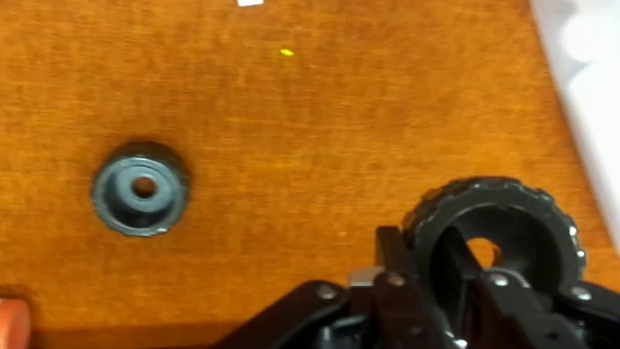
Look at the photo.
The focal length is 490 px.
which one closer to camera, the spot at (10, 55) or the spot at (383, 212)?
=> the spot at (10, 55)
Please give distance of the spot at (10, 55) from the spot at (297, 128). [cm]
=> 17.4 centimeters
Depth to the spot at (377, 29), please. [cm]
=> 32.3 centimeters
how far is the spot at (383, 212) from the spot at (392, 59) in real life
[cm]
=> 10.9 centimeters
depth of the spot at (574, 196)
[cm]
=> 37.3 centimeters
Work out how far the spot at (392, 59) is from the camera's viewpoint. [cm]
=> 32.9 centimeters
